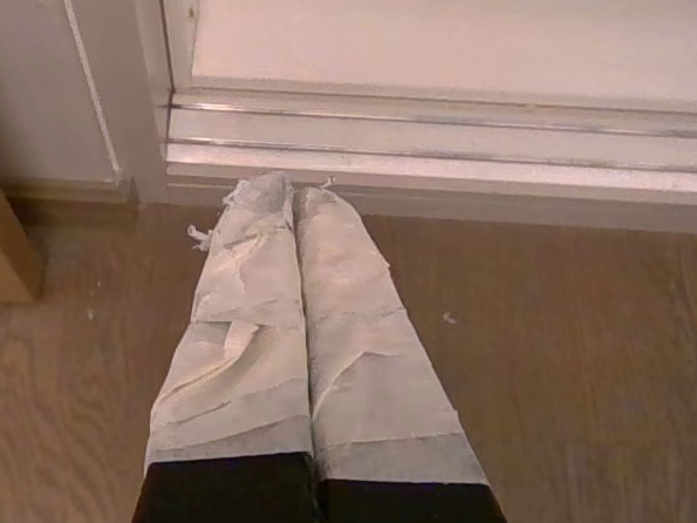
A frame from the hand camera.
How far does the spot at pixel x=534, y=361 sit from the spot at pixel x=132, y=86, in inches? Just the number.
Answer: 18.3
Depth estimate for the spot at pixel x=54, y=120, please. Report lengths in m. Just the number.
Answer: 0.620
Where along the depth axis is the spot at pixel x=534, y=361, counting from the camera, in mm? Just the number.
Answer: 779
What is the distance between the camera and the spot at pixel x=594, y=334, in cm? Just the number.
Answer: 80.1
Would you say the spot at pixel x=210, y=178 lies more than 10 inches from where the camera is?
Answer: Yes
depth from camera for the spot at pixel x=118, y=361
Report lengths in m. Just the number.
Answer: 0.714
